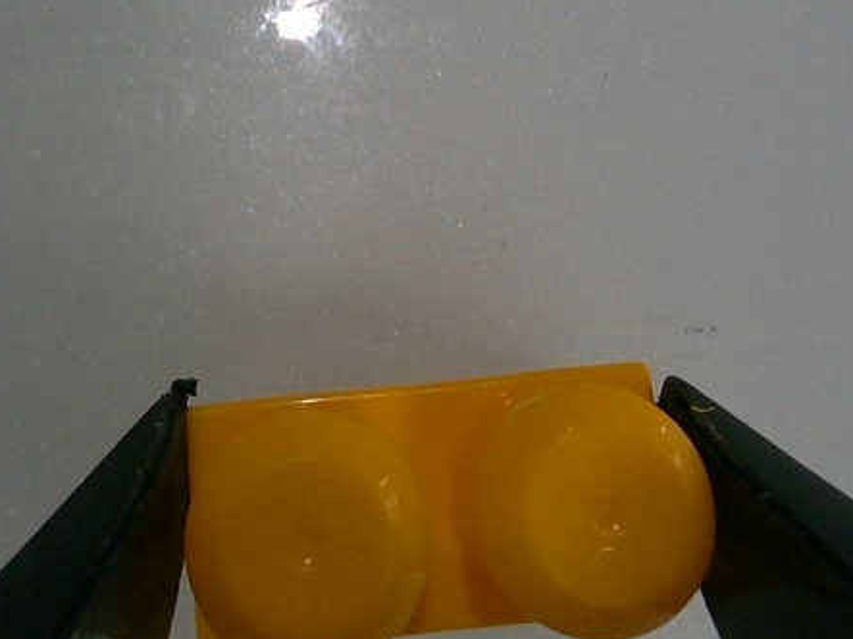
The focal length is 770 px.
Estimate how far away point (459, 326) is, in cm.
14.5
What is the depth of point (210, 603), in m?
0.080
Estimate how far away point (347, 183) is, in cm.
15.2
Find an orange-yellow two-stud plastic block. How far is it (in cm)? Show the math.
Location: (361, 518)
Edges: (187, 546), (708, 493)
Size in the image = sqrt((708 - 187)^2 + (546 - 493)^2) = 524 px
True size: about 5.6 cm
Depth = focal length * true size / size in the image = 770 * 5.6 / 524 = 8.2 cm
